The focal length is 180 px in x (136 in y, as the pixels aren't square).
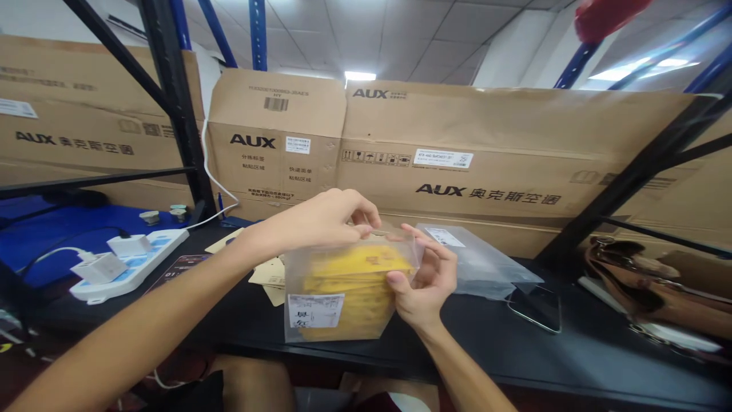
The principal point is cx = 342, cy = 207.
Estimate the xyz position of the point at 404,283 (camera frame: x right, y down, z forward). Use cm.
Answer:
(6.5, 10.7, 19.0)

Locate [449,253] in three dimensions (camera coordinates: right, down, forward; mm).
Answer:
(123, 71, 207)

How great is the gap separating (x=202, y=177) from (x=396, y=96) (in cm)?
61.1

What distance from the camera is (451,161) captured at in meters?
0.469

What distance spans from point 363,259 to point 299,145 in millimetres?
422

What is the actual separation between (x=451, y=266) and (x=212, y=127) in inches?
25.78

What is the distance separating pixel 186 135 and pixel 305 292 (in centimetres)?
58.6

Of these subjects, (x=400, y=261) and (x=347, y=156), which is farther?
(x=347, y=156)

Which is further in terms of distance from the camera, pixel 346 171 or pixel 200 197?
pixel 200 197

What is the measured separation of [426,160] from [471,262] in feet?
1.161

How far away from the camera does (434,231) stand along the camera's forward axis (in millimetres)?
493

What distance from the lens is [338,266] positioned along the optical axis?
20.0cm

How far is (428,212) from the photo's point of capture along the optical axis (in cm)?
52.8

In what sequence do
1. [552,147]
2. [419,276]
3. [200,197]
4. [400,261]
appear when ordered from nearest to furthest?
[400,261]
[419,276]
[552,147]
[200,197]

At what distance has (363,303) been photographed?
23.6 cm

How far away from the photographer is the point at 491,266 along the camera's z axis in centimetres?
41.2

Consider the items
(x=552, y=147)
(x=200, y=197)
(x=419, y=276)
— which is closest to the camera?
(x=419, y=276)

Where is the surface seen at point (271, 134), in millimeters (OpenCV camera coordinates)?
(-185, -252, 475)

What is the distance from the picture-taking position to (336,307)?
21.2 cm

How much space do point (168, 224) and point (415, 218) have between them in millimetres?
778

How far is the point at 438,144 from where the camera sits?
45.8 centimetres

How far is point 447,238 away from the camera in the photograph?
465 mm
